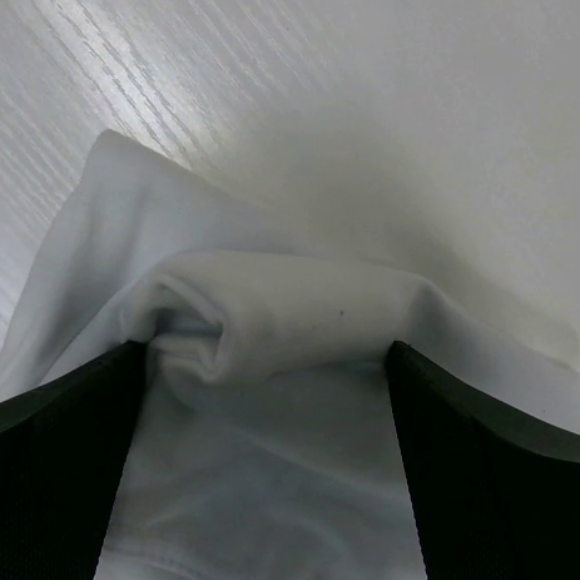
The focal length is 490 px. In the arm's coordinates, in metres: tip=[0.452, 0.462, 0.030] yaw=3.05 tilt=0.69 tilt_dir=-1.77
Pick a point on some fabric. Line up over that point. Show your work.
Fabric: pixel (263, 484)
Spot straight below the gripper: (264, 350)
Error right in the picture ≈ -0.001 m
Error up in the picture ≈ -0.043 m
Picture right, in the arm's axes = (cos(yaw), sin(yaw)) = (cos(3.05), sin(3.05)) = (-0.996, 0.091)
Picture up, in the arm's axes = (-sin(yaw), cos(yaw)) = (-0.091, -0.996)
Move = error right · picture right + error up · picture up = -0.001 · (-0.996, 0.091) + (-0.043) · (-0.091, -0.996) = (0.005, 0.043) m
Target = tip + move = (0.452, 0.462) + (0.005, 0.043) = (0.457, 0.505) m
Length of the move = √(0.005² + 0.043²) = 0.043 m
Already lined up (within 0.02 m)? 0.043 ≥ 0.02, so no
